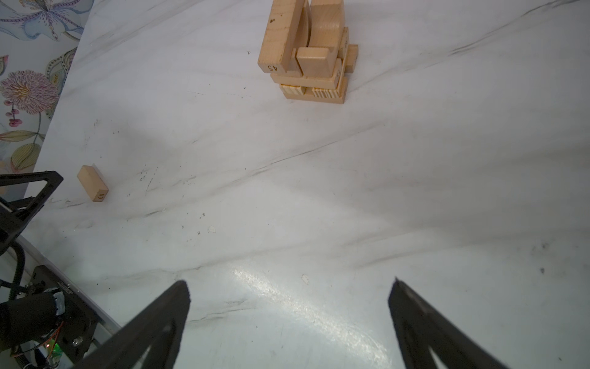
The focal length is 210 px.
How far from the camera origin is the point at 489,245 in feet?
0.592

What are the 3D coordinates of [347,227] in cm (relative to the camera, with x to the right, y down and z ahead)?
(6.4, 5.3, 22.3)

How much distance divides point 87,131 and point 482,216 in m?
0.640

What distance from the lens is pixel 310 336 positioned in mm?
218

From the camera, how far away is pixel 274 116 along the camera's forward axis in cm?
27.5

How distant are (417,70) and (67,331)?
612 millimetres

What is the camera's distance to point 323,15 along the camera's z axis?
7.79 inches

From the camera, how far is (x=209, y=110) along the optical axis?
0.316 metres

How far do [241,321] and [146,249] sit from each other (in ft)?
0.604

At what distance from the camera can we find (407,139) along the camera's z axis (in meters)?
0.216

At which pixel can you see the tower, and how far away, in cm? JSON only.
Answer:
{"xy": [310, 57], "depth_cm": 18.8}

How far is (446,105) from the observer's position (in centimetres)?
20.8

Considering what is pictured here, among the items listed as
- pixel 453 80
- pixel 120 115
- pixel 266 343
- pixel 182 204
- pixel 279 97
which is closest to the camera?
pixel 453 80

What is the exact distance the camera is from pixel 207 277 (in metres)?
0.272

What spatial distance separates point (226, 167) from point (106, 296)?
28.2 cm

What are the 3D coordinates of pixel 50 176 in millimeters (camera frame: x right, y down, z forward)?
(-309, 3, 268)

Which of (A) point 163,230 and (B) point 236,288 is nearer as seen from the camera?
(B) point 236,288

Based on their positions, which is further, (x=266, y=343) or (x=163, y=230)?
(x=163, y=230)
